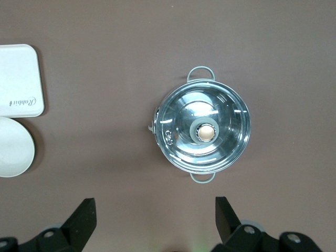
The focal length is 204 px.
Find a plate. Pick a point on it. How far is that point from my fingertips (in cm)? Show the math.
Where the fingertips would meet: pixel (155, 201), depth ≈ 16.4 cm
Plate: pixel (15, 147), depth ≈ 66.9 cm
Forward = object depth - fingertip depth = 66.9 - 16.4 = 50.5 cm
Right of the fingertips ≈ -50.1 cm
Down from the fingertips ≈ 0.8 cm
Distance = √(forward² + right² + down²) = √(50.5² + (-50.1)² + 0.8²) = 71.1 cm
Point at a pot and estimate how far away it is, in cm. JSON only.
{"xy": [203, 131], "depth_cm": 47.4}
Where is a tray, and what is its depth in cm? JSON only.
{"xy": [20, 78], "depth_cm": 62.7}
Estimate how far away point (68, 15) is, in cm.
60.0
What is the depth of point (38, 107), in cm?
64.1
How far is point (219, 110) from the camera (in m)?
0.603
